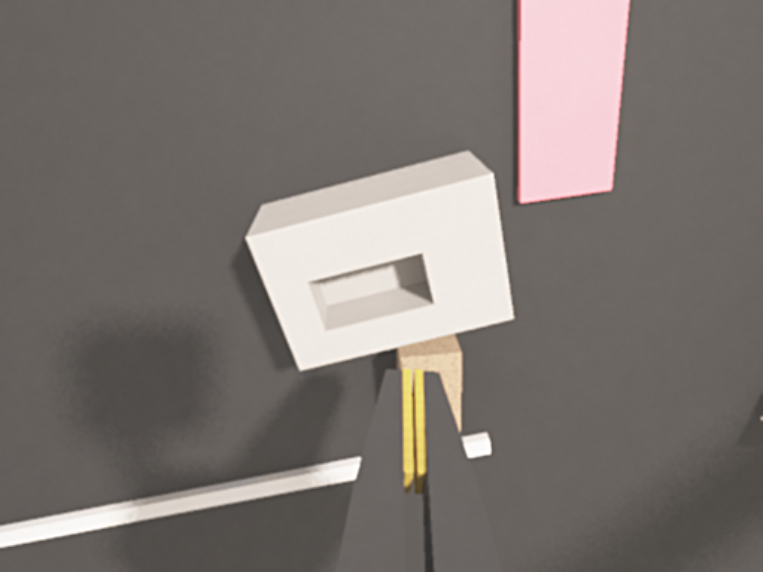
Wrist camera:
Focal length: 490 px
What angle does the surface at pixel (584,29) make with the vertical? ~90 deg
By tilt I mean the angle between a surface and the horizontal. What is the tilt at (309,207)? ~90 deg
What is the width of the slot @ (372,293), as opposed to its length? ~1.9 cm
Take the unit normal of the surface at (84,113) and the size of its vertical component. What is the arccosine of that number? ~0 deg
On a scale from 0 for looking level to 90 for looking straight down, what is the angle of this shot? ~63 deg
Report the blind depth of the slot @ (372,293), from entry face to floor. ~1.8 cm
